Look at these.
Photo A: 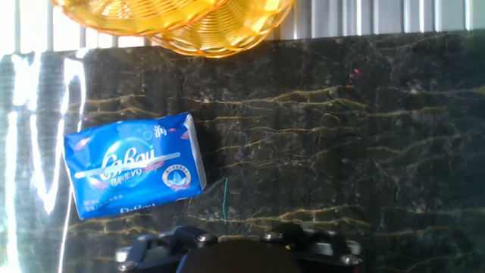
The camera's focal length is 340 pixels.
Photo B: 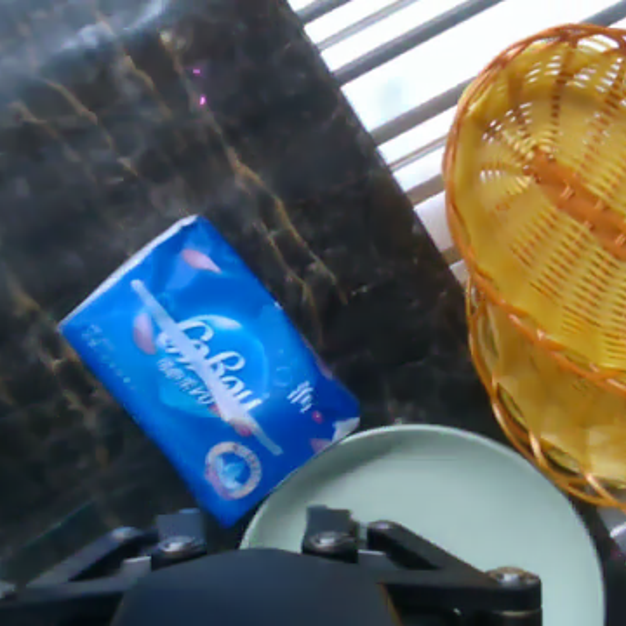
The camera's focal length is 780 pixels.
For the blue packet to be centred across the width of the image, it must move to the right.
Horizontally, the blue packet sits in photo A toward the left.
